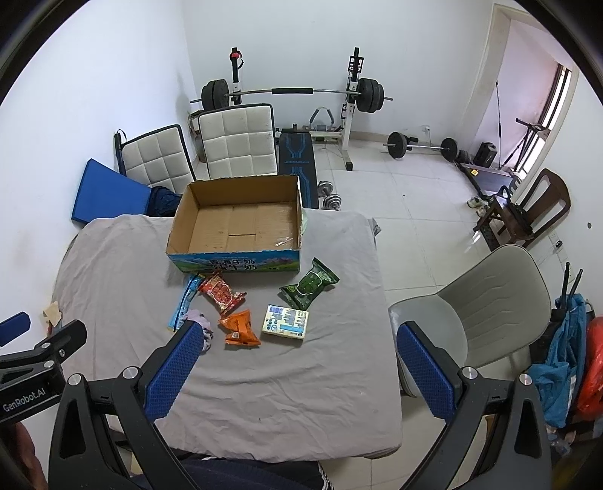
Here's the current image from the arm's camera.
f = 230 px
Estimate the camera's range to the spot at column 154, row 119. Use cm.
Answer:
The camera is 113.9 cm from the spot at column 154, row 119.
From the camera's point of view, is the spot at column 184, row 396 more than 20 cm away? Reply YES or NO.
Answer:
YES
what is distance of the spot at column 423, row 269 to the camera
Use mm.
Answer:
1412 mm, roughly.
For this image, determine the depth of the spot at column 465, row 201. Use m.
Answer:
About 1.829 m.
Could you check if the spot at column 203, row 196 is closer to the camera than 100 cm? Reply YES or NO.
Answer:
YES
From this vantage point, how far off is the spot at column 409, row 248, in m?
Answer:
I'd estimate 1.499 m.
